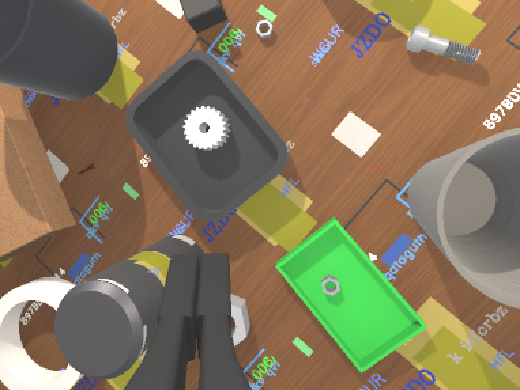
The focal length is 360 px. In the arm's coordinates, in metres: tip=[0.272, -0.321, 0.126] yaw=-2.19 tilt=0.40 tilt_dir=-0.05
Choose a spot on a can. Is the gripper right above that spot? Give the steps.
Can: pixel (117, 310)
Spot straight below the gripper: (258, 211)
Gap right in the image ~ -0.058 m
Gap up in the image ~ -0.034 m
Image right, in the arm's axes = (cos(yaw), sin(yaw)) = (cos(-2.19), sin(-2.19)) = (-0.580, -0.814)
Image up, in the arm's axes = (-sin(yaw), cos(yaw)) = (0.814, -0.580)
Move = gap right * image right + gap up * image up = -0.058 * (-0.580, -0.814) + (-0.034) * (0.814, -0.580) = (0.006, 0.067) m
Target = tip + move = (0.272, -0.321) + (0.006, 0.067) = (0.278, -0.254) m
Length of the move = sqrt(0.006**2 + 0.067**2) = 0.067 m
Lined up (within 0.02 m)? 0.067 >= 0.02, so no
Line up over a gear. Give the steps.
Gear: pixel (200, 125)
Spot straight below the gripper: (258, 211)
Gap right in the image ~ -0.044 m
Gap up in the image ~ 0.074 m
Image right, in the arm's axes = (cos(yaw), sin(yaw)) = (cos(-2.19), sin(-2.19)) = (-0.580, -0.814)
Image up, in the arm's axes = (-sin(yaw), cos(yaw)) = (0.814, -0.580)
Move = gap right * image right + gap up * image up = -0.044 * (-0.580, -0.814) + 0.074 * (0.814, -0.580) = (0.086, -0.007) m
Target = tip + move = (0.272, -0.321) + (0.086, -0.007) = (0.358, -0.328) m
Length of the move = sqrt(0.086**2 + (-0.007)**2) = 0.086 m
Lined up to begin with (within 0.02 m)? 0.086 >= 0.02, so no
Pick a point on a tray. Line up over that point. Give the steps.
Tray: pixel (213, 167)
Spot straight below the gripper: (258, 211)
Gap right in the image ~ -0.039 m
Gap up in the image ~ 0.038 m
Image right, in the arm's axes = (cos(yaw), sin(yaw)) = (cos(-2.19), sin(-2.19)) = (-0.580, -0.814)
Image up, in the arm's axes = (-sin(yaw), cos(yaw)) = (0.814, -0.580)
Move = gap right * image right + gap up * image up = -0.039 * (-0.580, -0.814) + 0.038 * (0.814, -0.580) = (0.054, 0.010) m
Target = tip + move = (0.272, -0.321) + (0.054, 0.010) = (0.326, -0.311) m
Length of the move = sqrt(0.054**2 + 0.010**2) = 0.055 m
Lined up to begin with (within 0.02 m)? 0.055 >= 0.02, so no
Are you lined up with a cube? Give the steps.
Cube: pixel (202, 3)
Spot straight below the gripper: (258, 211)
Gap right in the image ~ -0.038 m
Gap up in the image ~ 0.172 m
Image right, in the arm's axes = (cos(yaw), sin(yaw)) = (cos(-2.19), sin(-2.19)) = (-0.580, -0.814)
Image up, in the arm's axes = (-sin(yaw), cos(yaw)) = (0.814, -0.580)
Move = gap right * image right + gap up * image up = -0.038 * (-0.580, -0.814) + 0.172 * (0.814, -0.580) = (0.162, -0.069) m
Target = tip + move = (0.272, -0.321) + (0.162, -0.069) = (0.434, -0.390) m
Length of the move = sqrt(0.162**2 + (-0.069)**2) = 0.176 m
Lined up (within 0.02 m)? 0.176 >= 0.02, so no
